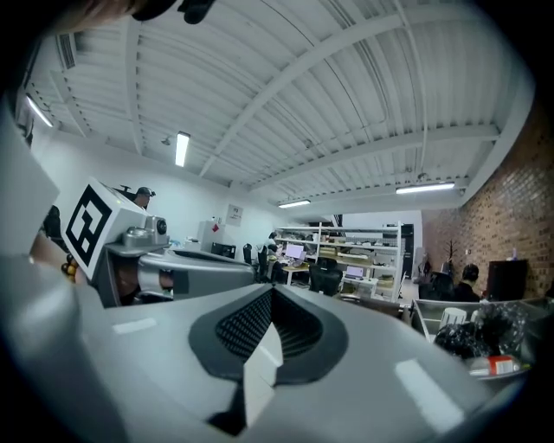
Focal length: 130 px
In three-dimensional space, how far apart are the surface at (376, 131) and the surface at (241, 301)?
1. 167.7 centimeters
2. 101.8 centimeters
3. 61.8 centimeters
4. 276.4 centimeters
Answer:
4.
What depth would a depth sensor at the camera report for the surface at (227, 320)?
1. 5.6 centimeters
2. 9.0 centimeters
Answer:
1.
Give the depth of the surface at (241, 301) relative to the camera.
1. 7.4 centimeters
2. 14.0 centimeters
Answer:
1.
